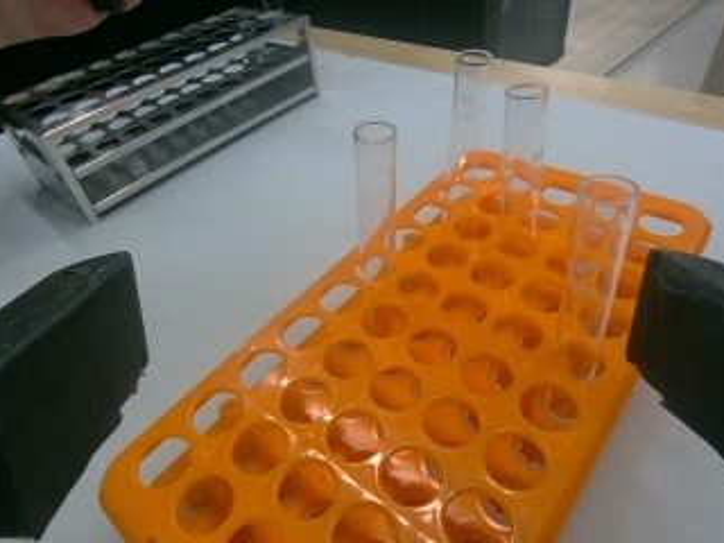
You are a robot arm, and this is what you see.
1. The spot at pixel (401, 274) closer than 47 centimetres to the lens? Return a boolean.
True
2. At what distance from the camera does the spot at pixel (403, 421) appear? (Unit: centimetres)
16.0 centimetres from the camera.
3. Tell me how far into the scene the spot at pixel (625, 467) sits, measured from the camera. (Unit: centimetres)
Depth: 19.3 centimetres.
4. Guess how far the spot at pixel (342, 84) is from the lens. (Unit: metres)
It's 0.490 metres away.
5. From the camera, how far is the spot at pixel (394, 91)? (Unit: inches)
Close to 18.3 inches.
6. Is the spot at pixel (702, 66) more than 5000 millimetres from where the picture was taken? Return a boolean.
False
